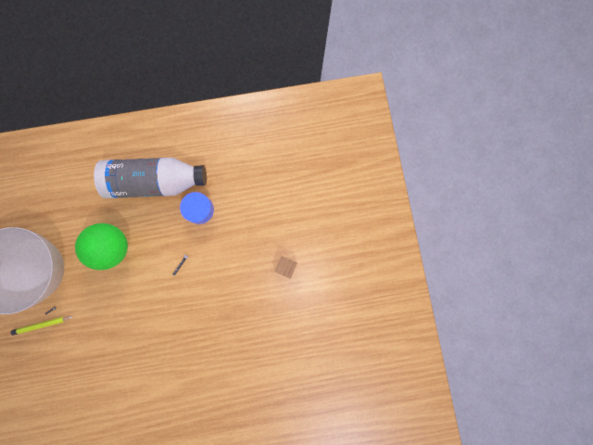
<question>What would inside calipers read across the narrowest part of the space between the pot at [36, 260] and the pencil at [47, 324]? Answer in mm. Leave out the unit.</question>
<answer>29</answer>
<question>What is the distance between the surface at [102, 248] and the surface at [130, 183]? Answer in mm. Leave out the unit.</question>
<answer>97</answer>
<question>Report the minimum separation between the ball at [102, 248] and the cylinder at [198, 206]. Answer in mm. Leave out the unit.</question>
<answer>85</answer>
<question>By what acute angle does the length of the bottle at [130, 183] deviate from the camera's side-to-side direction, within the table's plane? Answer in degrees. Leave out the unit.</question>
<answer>3</answer>
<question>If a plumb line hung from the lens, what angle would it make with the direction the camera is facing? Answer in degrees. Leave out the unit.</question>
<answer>7</answer>
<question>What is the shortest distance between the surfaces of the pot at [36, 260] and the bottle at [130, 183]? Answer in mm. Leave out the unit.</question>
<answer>95</answer>
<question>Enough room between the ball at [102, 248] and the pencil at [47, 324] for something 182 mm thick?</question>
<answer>No</answer>
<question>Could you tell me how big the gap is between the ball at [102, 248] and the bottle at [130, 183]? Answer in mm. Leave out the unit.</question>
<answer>38</answer>
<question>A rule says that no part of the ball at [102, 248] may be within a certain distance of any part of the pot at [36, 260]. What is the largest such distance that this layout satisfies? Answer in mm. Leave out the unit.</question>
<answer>30</answer>
